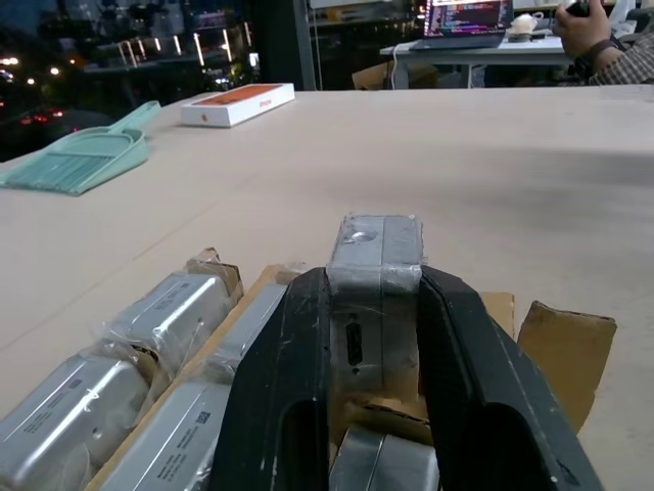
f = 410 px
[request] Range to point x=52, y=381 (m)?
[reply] That's 0.126 meters.
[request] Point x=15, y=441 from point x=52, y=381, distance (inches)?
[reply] It comes to 0.9 inches.
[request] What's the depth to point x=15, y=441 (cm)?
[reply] Roughly 10.7 centimeters from the viewpoint.
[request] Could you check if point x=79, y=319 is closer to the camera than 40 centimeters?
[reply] yes
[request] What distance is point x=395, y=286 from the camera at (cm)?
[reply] Estimated at 8.9 centimeters.
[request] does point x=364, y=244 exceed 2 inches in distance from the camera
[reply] yes
